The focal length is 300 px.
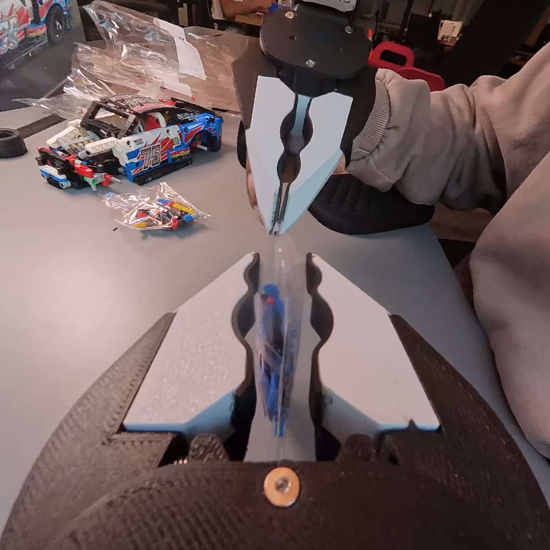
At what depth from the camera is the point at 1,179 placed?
1.161 feet

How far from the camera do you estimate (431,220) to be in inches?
17.24

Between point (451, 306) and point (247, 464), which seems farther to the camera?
point (451, 306)

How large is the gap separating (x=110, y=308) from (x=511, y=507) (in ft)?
0.839

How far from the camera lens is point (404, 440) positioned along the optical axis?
0.059 metres

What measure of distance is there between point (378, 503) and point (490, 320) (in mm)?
270

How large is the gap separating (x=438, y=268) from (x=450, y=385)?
0.297 metres

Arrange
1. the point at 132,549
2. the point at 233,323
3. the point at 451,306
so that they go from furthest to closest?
1. the point at 451,306
2. the point at 233,323
3. the point at 132,549

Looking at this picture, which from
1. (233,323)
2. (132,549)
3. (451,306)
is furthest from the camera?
(451,306)

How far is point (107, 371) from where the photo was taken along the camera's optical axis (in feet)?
0.247

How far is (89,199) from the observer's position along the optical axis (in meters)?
0.346

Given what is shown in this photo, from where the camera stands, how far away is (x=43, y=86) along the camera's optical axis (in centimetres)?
53.7

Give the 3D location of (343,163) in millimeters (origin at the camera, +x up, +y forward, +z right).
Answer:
(88, 237, 55)

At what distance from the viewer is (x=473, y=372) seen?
0.756 feet

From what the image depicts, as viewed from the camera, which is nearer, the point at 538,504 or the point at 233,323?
the point at 538,504

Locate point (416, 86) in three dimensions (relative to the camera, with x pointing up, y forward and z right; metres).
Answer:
(0.188, 0.298, 0.142)

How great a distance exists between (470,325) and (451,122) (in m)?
0.224

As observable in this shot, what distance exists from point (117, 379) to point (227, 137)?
0.548 metres

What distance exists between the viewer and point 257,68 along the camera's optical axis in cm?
19.2

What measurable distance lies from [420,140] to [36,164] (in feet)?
1.520

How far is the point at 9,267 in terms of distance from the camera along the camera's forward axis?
257 mm

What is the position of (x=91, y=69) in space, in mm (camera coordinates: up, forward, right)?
(314, 475, -280)
